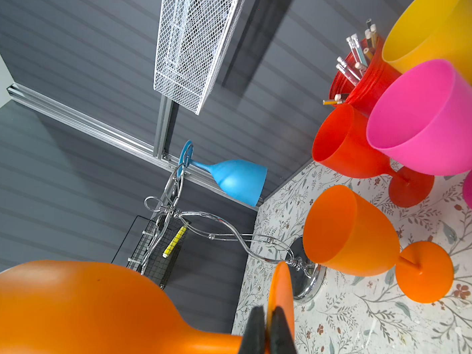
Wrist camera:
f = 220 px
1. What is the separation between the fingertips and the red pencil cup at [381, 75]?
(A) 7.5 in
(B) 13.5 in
B
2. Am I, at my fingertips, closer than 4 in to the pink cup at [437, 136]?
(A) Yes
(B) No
B
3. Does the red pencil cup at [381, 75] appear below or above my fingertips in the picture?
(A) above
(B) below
A
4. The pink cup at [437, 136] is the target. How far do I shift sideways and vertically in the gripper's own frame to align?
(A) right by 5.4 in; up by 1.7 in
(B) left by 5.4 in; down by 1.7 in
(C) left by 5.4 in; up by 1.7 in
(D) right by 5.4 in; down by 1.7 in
A
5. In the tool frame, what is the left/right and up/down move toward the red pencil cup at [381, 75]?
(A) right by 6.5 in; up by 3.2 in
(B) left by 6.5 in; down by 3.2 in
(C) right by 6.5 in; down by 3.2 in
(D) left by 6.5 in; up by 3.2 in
A
